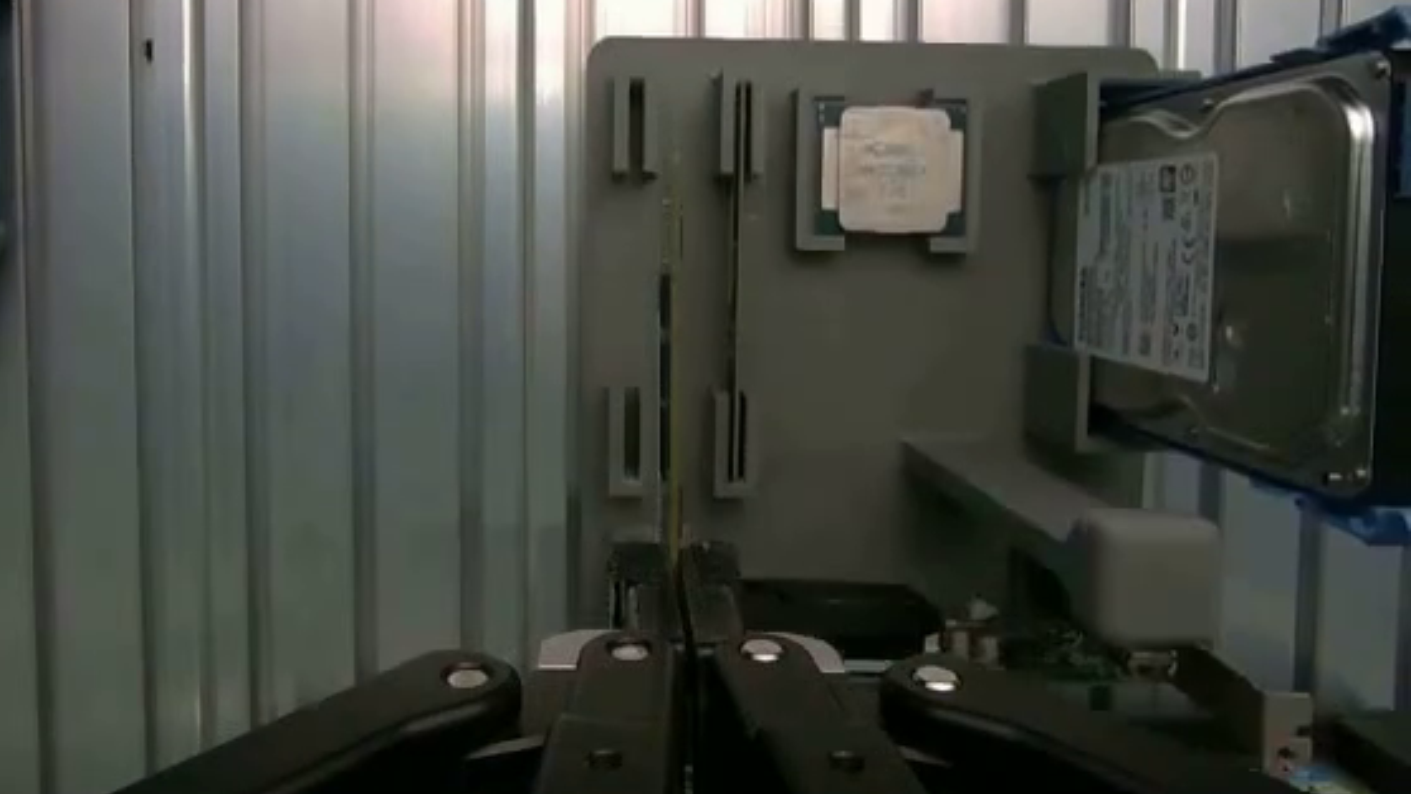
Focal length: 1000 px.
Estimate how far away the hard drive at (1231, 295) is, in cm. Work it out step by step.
Physical size ≈ 10.3 cm
Edges: (1231, 74), (1231, 464)
Size in the image = 464 − 74 = 390 px
Depth = focal length × physical size / size in the image = 1000 × 10.3 / 390 = 26.4 cm
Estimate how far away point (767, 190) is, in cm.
35.5
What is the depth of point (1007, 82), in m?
0.357
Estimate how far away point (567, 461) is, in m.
0.364
